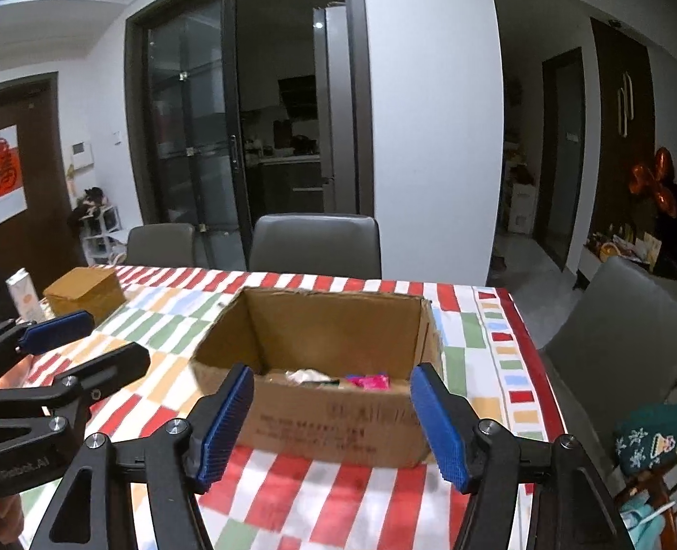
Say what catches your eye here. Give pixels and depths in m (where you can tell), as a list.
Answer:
- open cardboard box [328, 428]: 0.251 m
- pink packet [369, 382]
- pale crumpled packet [304, 375]: 0.382 m
- checked tablecloth [376, 496]: 0.256 m
- carton [25, 297]
- woven lidded box [86, 292]: 0.512 m

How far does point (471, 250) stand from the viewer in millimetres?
1352

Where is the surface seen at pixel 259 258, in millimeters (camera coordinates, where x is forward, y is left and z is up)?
(845, 227, 48)

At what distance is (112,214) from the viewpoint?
1.70m

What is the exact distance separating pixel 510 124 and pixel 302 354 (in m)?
3.98

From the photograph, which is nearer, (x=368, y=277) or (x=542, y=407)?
(x=542, y=407)

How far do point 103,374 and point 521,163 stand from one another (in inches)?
151.70

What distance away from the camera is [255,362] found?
40.0 centimetres

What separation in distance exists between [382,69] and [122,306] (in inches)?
51.27

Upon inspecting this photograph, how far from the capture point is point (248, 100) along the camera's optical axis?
3.19 meters

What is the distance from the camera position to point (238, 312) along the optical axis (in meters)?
0.35

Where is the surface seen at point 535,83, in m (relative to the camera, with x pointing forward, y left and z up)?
(2.303, -2.231, 2.197)

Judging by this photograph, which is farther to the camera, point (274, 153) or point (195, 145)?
point (274, 153)

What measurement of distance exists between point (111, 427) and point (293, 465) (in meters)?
0.29

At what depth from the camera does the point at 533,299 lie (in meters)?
1.85

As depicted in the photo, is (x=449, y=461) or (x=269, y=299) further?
(x=269, y=299)

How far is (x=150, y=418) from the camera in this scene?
1.113ft

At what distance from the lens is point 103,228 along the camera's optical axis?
63.95 inches
